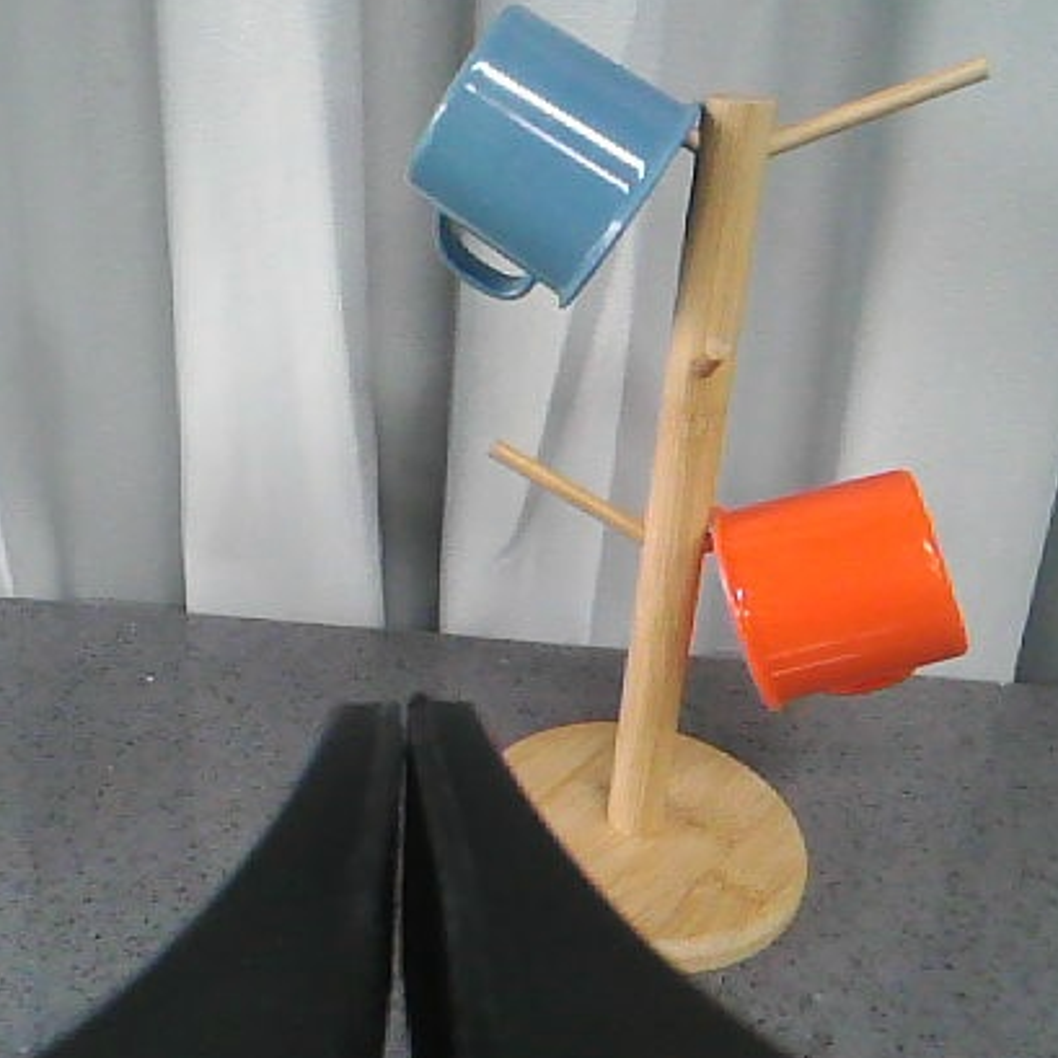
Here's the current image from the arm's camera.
A grasp on the cup seen at [547, 143] requires a jaw opening of about 2.6 inches.
